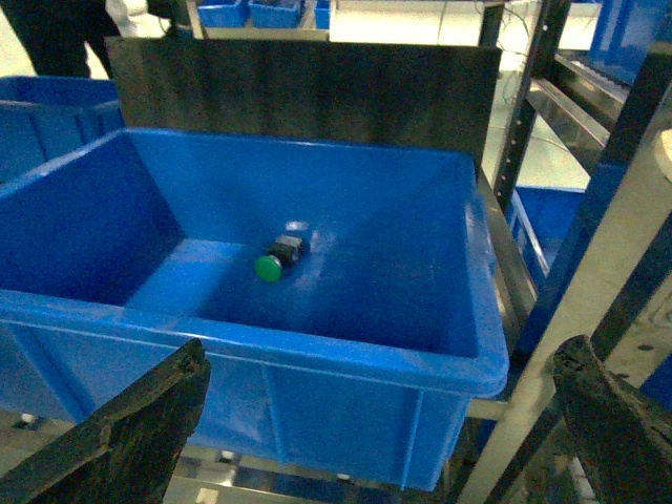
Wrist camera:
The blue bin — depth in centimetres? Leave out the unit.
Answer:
24.0
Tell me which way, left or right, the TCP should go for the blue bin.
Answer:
left
